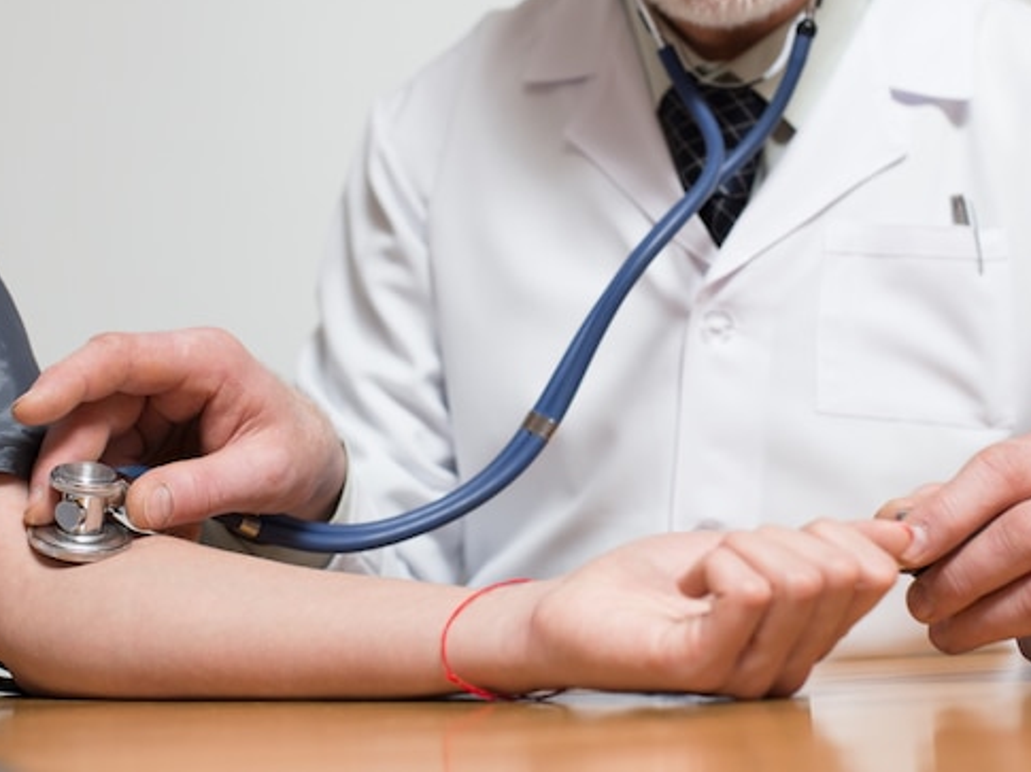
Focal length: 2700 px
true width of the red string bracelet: 0.05 metres
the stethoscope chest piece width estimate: 0.04 metres
